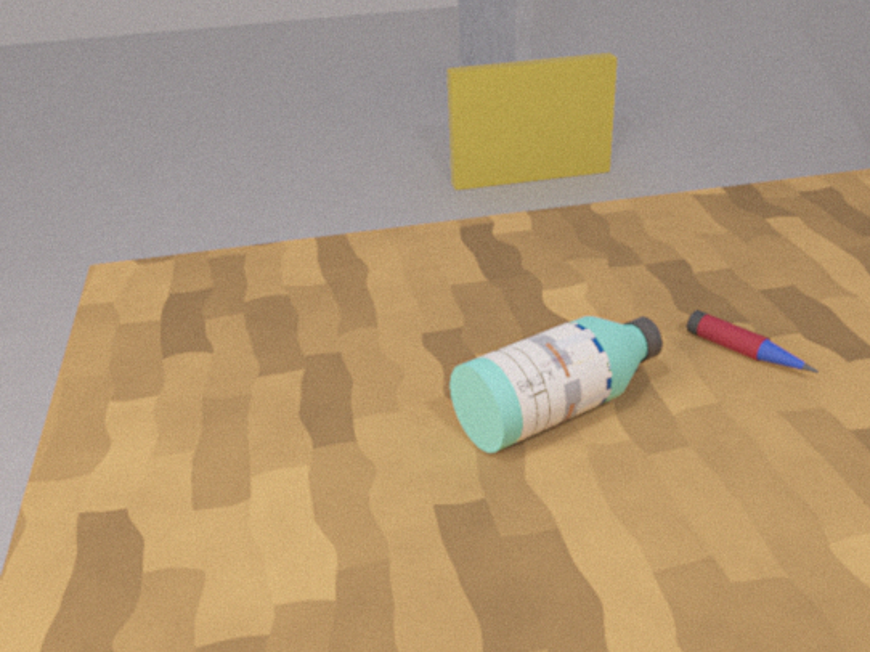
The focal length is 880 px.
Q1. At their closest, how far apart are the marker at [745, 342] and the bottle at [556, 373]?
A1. 6 cm.

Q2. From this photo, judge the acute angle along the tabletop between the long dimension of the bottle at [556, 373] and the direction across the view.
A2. 32°.

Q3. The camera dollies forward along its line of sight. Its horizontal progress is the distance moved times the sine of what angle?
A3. 59°.

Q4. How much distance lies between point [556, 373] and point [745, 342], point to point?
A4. 17 cm.

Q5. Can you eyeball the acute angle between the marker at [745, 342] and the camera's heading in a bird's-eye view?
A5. 40°.

